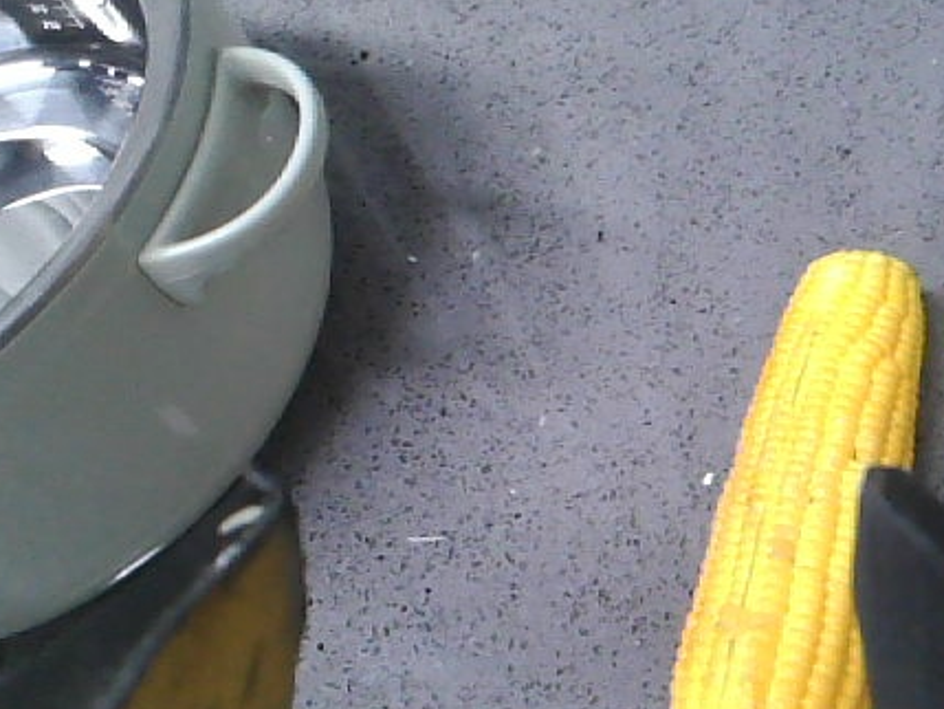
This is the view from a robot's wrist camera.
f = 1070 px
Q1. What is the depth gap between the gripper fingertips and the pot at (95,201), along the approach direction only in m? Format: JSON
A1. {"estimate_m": 0.163}

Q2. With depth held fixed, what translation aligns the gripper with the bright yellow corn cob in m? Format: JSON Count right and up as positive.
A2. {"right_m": 0.051, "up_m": -0.127}

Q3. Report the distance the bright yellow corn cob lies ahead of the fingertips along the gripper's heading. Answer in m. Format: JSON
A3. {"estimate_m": 0.115}

